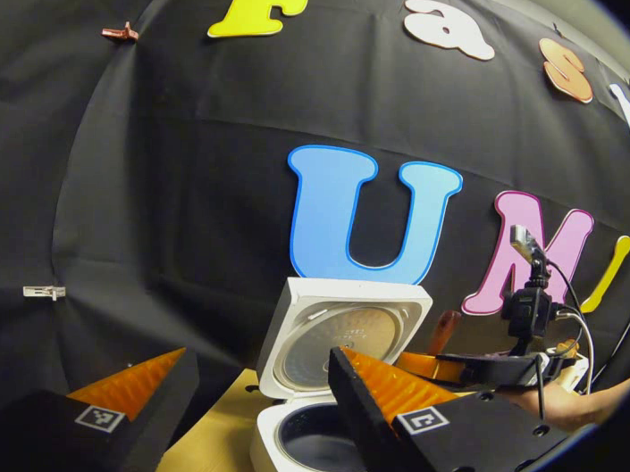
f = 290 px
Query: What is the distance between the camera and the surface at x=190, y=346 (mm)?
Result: Maybe 620 millimeters.
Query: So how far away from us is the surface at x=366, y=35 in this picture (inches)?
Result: 18.6 inches.
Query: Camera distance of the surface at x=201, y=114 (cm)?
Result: Around 50.6 centimeters.
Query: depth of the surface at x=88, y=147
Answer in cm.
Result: It's 45.7 centimeters away.
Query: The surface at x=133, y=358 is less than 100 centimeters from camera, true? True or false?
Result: true
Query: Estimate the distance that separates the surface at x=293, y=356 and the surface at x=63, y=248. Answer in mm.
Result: approx 527 millimeters
